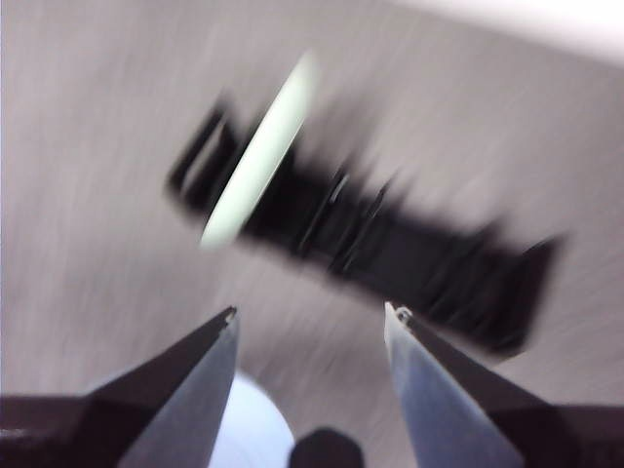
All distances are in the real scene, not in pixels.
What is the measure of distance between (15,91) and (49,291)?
313 millimetres

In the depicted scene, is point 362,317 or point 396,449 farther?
point 362,317

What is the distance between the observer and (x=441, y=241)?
508 mm

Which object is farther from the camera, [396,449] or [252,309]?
[252,309]

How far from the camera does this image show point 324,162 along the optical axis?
22.15 inches

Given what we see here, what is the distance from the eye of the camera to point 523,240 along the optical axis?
510 mm

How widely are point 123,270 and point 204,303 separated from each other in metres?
0.109

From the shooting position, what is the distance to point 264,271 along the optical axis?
20.26 inches

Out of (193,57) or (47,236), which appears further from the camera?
(193,57)

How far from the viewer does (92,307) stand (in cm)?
51.0

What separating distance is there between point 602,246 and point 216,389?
1.729 feet

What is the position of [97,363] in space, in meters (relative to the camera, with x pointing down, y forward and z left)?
(0.144, 0.487, 0.246)

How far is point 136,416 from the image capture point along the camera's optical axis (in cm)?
6.8

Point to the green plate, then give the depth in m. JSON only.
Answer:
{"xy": [258, 150], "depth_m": 0.360}

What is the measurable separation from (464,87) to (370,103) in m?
0.127

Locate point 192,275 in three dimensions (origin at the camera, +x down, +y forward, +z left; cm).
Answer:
(5.0, 51.8, 15.0)

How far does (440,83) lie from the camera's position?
1.950ft

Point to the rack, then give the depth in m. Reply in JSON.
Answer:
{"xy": [419, 253], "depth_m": 0.504}

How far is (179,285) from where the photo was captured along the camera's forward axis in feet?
1.687
